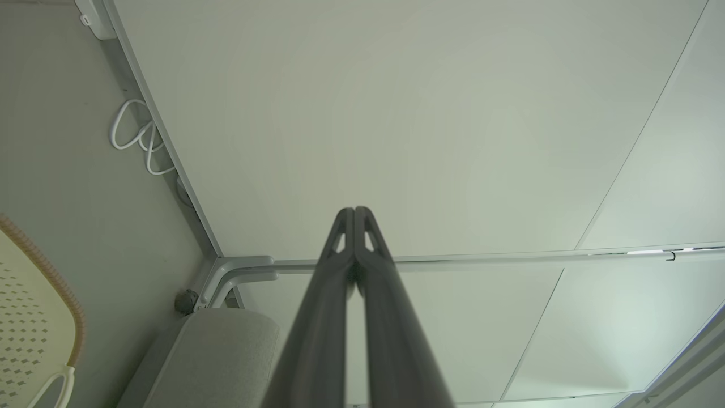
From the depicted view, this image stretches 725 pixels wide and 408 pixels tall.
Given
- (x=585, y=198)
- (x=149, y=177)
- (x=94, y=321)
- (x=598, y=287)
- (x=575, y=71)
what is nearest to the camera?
(x=94, y=321)

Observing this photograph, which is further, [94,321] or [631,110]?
[631,110]

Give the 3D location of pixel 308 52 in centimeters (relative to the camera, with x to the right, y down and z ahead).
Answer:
(-11.3, -29.8, 57.1)

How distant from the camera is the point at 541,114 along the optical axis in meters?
0.65

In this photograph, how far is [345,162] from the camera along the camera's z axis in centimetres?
72.0

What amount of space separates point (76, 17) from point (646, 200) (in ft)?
4.91

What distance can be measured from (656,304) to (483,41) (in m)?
1.27

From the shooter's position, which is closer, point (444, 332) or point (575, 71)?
point (575, 71)

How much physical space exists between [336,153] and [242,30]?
1.071 feet

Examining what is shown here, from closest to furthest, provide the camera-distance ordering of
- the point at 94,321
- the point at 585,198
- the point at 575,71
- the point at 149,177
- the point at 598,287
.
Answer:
the point at 94,321 < the point at 575,71 < the point at 149,177 < the point at 585,198 < the point at 598,287

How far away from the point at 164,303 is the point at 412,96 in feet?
2.76

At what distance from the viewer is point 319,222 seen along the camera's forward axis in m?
0.84

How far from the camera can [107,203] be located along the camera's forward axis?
1.890 feet

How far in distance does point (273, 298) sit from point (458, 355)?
0.86 m

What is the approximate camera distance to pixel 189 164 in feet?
2.35

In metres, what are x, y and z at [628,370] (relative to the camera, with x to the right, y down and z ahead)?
(1.378, 0.906, 1.336)

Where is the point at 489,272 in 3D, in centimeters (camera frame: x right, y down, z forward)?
(43.7, 26.6, 94.2)

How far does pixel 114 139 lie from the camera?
59.9 centimetres

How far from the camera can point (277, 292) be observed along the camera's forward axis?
1.03m

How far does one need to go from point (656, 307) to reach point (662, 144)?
78.2cm

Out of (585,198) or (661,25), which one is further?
(585,198)

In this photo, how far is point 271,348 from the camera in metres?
0.62

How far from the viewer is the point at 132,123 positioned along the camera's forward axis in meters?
0.65
